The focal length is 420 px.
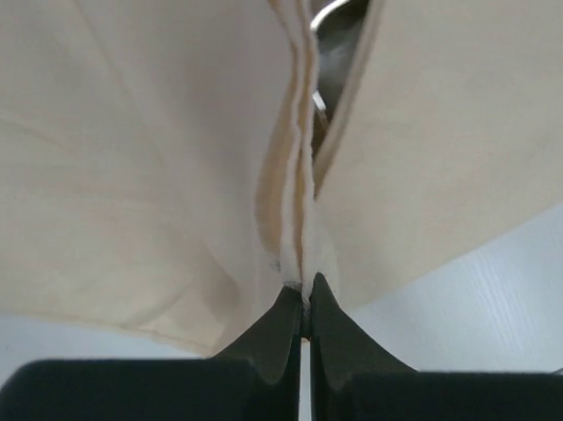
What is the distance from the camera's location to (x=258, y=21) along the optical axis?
0.762 ft

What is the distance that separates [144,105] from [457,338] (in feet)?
1.06

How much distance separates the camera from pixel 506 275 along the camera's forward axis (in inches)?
13.51

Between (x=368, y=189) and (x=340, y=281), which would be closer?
(x=368, y=189)

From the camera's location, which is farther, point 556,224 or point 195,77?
point 556,224

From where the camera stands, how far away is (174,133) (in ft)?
0.87

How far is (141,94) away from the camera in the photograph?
255mm

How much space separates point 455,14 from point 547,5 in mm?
56

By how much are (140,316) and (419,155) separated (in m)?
0.23

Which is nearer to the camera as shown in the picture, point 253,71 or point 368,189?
point 253,71

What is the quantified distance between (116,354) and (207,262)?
0.367 ft

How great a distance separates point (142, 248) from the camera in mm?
297

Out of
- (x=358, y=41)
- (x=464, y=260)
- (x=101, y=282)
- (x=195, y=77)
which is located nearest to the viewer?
(x=358, y=41)

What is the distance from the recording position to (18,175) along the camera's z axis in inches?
10.58

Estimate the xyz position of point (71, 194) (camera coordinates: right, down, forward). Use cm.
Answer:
(-13.6, -1.0, 27.7)

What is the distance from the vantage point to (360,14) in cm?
22.1

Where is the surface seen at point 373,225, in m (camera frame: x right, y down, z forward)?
(0.064, 0.011, 0.287)

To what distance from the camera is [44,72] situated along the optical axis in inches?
9.72

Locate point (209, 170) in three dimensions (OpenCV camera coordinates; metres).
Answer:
(-0.046, -0.026, 0.273)

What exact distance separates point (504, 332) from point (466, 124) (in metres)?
0.23

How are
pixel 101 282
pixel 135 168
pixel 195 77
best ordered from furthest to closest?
pixel 101 282 → pixel 135 168 → pixel 195 77

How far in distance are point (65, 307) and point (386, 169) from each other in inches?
9.83

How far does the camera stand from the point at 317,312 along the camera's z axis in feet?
0.33
